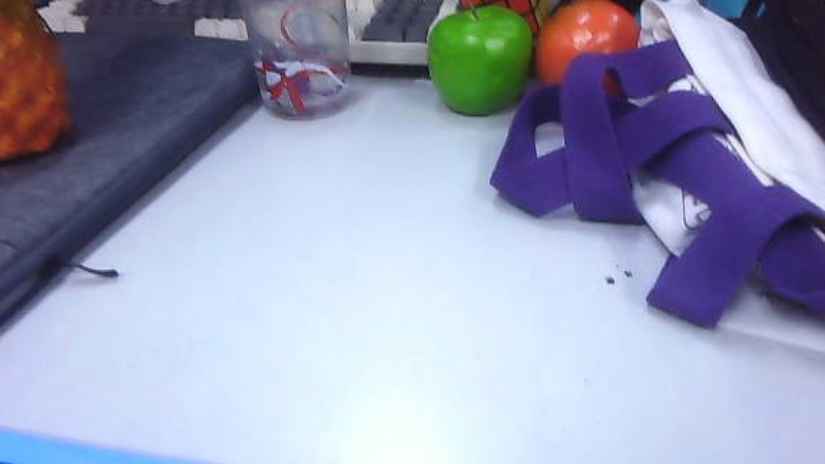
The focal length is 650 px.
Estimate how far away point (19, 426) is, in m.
0.278
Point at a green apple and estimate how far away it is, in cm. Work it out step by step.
Position in the image: (479, 49)
Opposite edges: (480, 7), (480, 113)
Span in the image = 113 − 7 = 106 px
True span ≈ 7.7 cm
Depth = focal length × true span / span in the image = 650 × 7.7 / 106 = 47.2 cm
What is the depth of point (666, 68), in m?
0.385
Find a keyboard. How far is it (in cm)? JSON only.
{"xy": [393, 7], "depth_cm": 58.6}
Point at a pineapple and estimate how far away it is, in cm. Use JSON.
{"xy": [5, 85], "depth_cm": 40.6}
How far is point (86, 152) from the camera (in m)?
0.434
